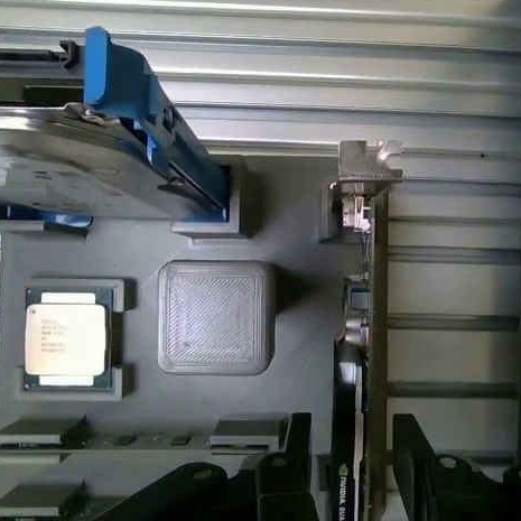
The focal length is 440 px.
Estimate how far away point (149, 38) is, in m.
0.257
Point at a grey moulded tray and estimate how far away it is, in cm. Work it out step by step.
Pixel: (215, 316)
Endpoints: (159, 318), (273, 318)
Size in pixels = 273 − 159 = 114 px
Actual size ≈ 2.8 cm
Distance = focal length × actual size ÷ size in pixels = 440 × 2.8 ÷ 114 = 10.8 cm
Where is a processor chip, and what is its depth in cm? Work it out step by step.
Pixel: (66, 335)
Endpoints: (25, 340), (107, 340)
Size in pixels = 107 − 25 = 82 px
Actual size ≈ 4.2 cm
Distance = focal length × actual size ÷ size in pixels = 440 × 4.2 ÷ 82 = 22.5 cm
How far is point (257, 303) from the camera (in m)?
0.108
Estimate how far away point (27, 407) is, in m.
0.237
